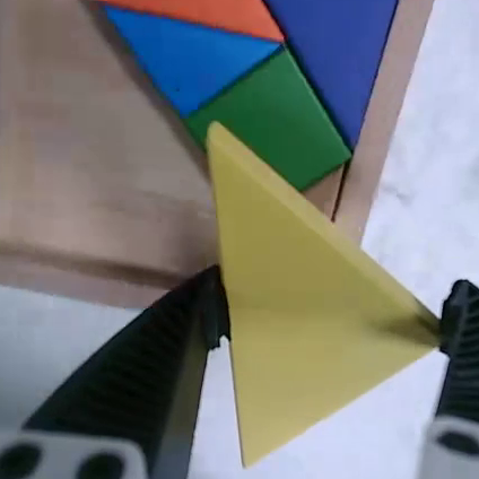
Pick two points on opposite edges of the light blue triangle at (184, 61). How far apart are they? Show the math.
Real size ≈ 2.3 cm
Endpoints: (174, 106), (193, 24)
Apparent size = sqrt((193 - 174)^2 + (106 - 24)^2) = 84 px
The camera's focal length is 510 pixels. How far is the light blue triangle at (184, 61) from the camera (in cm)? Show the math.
Distance from the camera = focal length * real size / apparent size = 510 * 2.3 / 84 = 14.0 cm
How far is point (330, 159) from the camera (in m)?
0.148
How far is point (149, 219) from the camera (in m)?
0.161
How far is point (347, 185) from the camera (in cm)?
15.3
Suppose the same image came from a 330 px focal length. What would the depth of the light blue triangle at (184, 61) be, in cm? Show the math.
Distance from the camera = focal length * real size / apparent size = 330 * 2.3 / 84 = 9.0 cm
